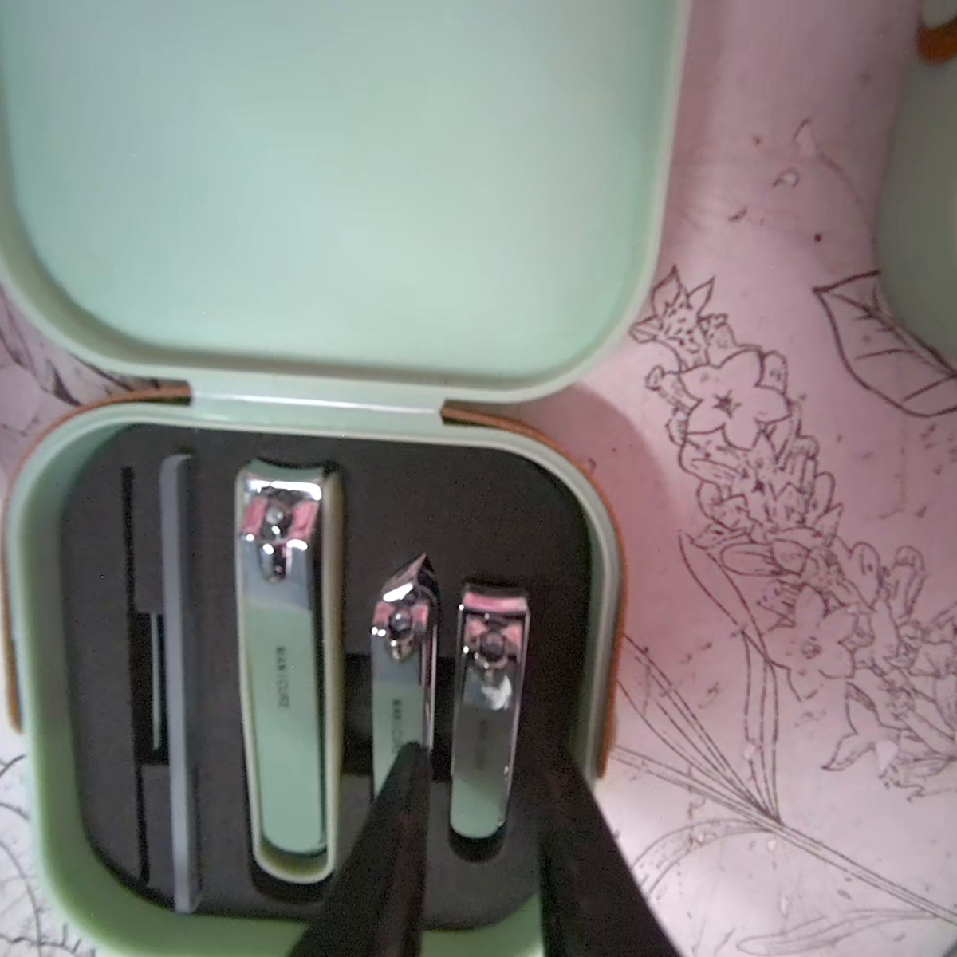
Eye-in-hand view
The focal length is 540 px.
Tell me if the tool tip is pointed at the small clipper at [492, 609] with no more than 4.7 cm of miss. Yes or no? yes
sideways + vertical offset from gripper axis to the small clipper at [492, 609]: right 0.1 cm, then up 2.0 cm
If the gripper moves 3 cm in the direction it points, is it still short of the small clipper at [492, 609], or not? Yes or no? no
